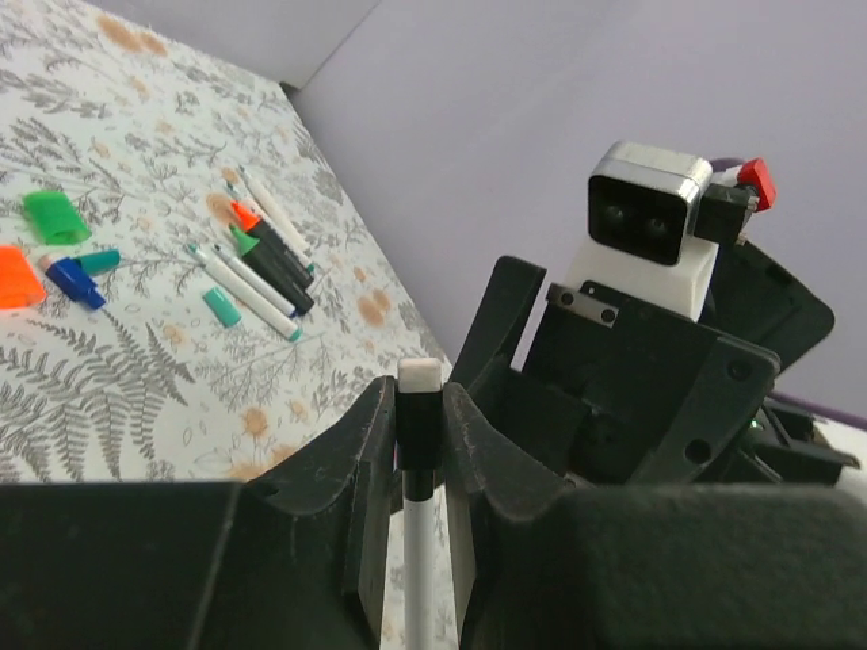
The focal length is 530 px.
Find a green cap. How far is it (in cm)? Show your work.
Position in the image: (52, 213)
Edge pixels: (36, 230), (73, 205)
Apparent span = √((73 - 36)² + (230 - 205)²) = 45 px
Actual span ≈ 2.7 cm
Distance from the camera = focal length · actual span / apparent span = 530 · 2.7 / 45 = 31.8 cm
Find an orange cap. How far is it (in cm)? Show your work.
Position in the image: (22, 290)
Edge pixels: (23, 253), (23, 306)
Apparent span = 306 - 253 = 53 px
Actual span ≈ 2.9 cm
Distance from the camera = focal length · actual span / apparent span = 530 · 2.9 / 53 = 29.0 cm
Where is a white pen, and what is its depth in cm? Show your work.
Position in the image: (226, 278)
Edge pixels: (188, 245), (297, 338)
Apparent span = √((297 - 188)² + (338 - 245)²) = 143 px
Actual span ≈ 11.1 cm
Distance from the camera = focal length · actual span / apparent span = 530 · 11.1 / 143 = 41.1 cm
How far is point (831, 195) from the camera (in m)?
0.53
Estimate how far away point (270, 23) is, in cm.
63.8
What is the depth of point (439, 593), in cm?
42.2
